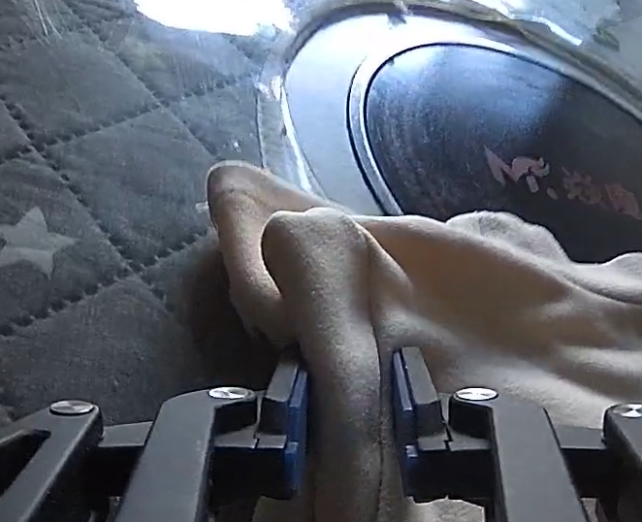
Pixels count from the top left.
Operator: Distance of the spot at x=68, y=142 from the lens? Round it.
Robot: The spot at x=68, y=142 sits about 0.23 m away.
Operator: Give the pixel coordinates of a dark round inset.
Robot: x=540, y=157
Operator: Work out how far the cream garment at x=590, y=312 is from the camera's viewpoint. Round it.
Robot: It's roughly 0.22 m from the lens.
